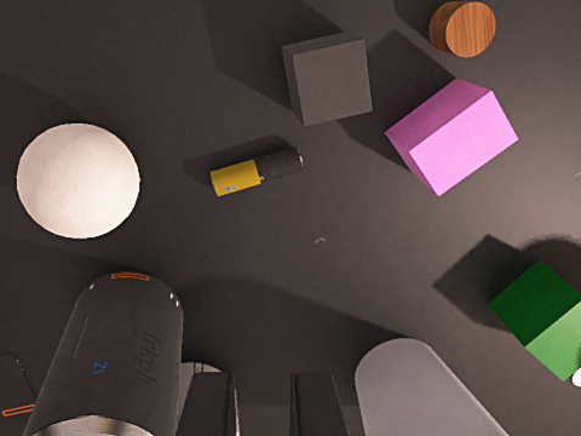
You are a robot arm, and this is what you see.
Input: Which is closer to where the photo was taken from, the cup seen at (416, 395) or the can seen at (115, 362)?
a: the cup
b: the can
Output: b: the can
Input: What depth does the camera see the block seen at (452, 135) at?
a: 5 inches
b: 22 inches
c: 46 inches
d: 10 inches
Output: d: 10 inches
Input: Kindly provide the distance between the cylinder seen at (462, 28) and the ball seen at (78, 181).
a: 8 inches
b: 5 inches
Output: a: 8 inches
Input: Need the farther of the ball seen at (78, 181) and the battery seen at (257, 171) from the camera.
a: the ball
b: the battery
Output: b: the battery
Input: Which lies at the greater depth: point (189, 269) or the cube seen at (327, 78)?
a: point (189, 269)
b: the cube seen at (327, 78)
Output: a: point (189, 269)
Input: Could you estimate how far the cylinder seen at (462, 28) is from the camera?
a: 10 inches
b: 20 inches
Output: a: 10 inches
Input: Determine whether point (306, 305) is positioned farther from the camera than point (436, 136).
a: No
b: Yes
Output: b: Yes
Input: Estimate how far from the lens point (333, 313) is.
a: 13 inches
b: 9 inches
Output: a: 13 inches
